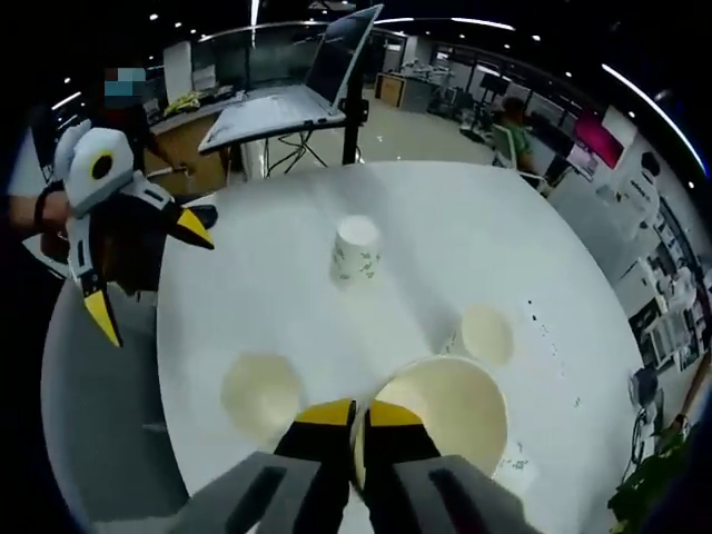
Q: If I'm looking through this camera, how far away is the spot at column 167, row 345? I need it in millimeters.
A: 242
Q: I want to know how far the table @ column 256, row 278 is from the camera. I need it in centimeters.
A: 32.1
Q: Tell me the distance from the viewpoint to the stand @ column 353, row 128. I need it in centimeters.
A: 49.6
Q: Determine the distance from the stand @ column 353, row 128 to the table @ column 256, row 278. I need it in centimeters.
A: 44.6
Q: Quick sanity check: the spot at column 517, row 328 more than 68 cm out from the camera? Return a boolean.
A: False
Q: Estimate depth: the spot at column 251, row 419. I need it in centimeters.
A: 14.2
